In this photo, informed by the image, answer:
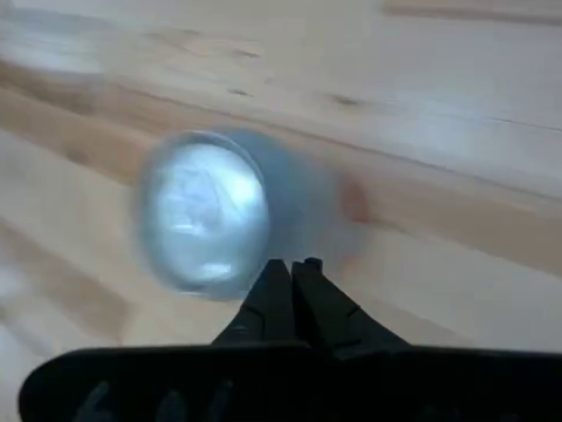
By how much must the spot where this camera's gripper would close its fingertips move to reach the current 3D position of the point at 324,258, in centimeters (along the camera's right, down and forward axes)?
(2.4, 1.0, 12.6)

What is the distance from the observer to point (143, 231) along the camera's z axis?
301 millimetres

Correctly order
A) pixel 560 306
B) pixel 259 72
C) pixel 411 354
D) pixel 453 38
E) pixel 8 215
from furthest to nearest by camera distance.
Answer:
pixel 8 215, pixel 259 72, pixel 453 38, pixel 560 306, pixel 411 354

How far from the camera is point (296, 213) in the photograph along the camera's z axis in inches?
9.58

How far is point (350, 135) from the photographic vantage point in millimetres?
230

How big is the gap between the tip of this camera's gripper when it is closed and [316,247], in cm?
12.9

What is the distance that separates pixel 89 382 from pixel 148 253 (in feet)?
0.914

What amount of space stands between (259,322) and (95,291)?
12.06 inches

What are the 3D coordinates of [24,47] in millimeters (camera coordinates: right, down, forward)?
(-275, -175, 384)

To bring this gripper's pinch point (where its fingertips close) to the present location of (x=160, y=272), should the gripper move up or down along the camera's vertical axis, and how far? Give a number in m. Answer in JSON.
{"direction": "down", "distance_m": 0.029}

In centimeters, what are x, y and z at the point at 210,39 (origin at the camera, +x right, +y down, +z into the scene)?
(-5.3, -12.7, 27.7)

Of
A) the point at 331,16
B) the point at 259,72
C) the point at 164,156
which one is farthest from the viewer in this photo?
the point at 164,156

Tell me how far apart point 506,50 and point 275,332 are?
201 millimetres

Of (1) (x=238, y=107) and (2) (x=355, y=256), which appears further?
(1) (x=238, y=107)

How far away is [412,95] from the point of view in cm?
21.5

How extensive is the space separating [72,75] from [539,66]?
0.365m

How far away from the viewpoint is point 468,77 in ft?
0.667

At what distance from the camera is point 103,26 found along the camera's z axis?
32.9 cm

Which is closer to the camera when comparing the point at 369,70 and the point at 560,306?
the point at 560,306

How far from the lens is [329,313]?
0.073 m

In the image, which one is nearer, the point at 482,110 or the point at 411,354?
the point at 411,354

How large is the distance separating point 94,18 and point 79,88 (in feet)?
0.213

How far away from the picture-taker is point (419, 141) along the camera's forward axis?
0.213 m

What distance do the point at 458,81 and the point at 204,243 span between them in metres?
0.187

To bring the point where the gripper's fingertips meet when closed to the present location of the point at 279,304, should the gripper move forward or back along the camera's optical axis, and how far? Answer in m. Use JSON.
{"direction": "back", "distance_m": 0.034}

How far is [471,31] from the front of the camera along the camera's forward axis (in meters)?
0.203

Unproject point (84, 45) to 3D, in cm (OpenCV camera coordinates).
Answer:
(-18.3, -15.5, 34.0)
